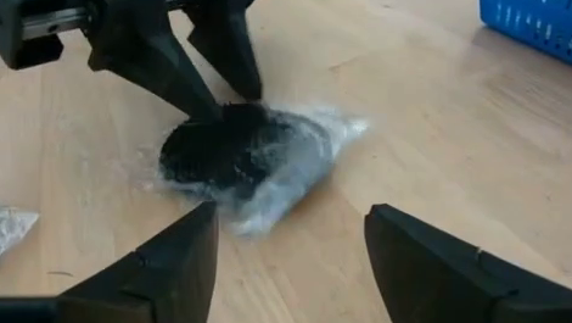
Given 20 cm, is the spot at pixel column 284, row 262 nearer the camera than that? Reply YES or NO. YES
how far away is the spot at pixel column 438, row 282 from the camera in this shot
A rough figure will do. 8 cm
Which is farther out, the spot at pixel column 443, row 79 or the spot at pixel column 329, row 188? the spot at pixel column 443, row 79
